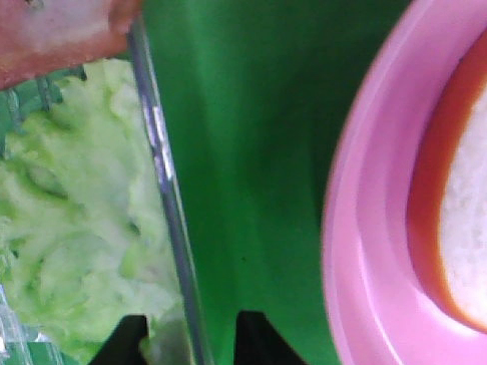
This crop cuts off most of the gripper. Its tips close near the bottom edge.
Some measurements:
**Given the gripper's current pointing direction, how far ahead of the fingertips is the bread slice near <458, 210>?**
2.4 centimeters

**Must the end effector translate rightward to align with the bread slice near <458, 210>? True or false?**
True

